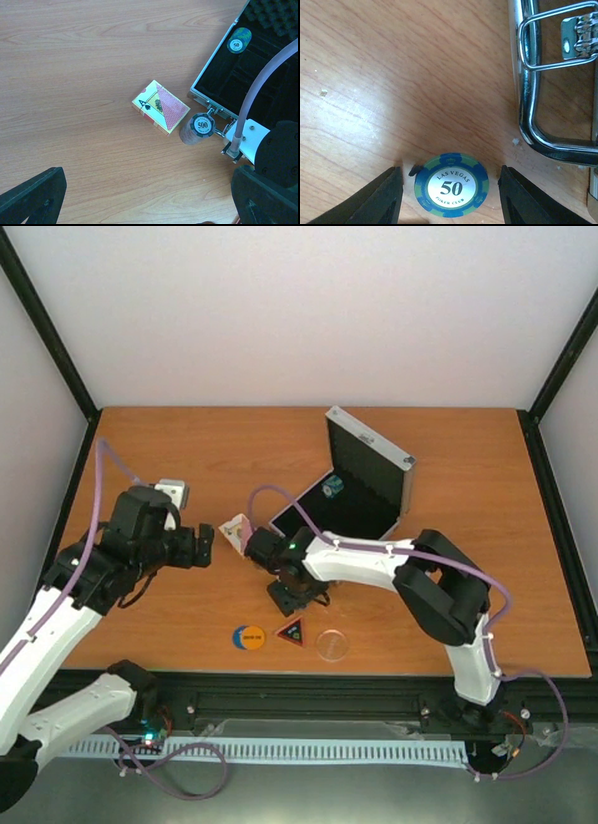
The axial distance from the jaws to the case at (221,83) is 29 cm.
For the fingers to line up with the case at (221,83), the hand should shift 15 cm to the right.
